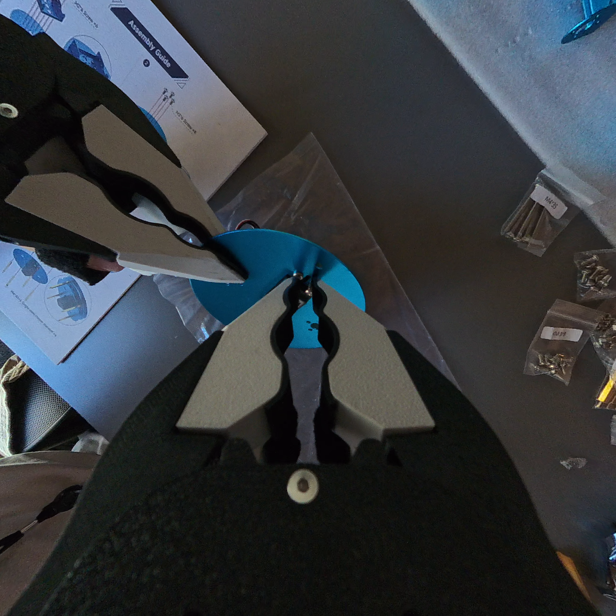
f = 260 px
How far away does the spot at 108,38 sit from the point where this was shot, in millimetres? about 195 mm
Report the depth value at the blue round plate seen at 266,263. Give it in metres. about 0.153 m
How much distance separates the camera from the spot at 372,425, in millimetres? about 64 mm
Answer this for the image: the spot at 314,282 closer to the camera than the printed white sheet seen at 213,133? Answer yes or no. yes
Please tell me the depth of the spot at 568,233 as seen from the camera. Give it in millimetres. about 193 mm
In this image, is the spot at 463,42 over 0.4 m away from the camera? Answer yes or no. no
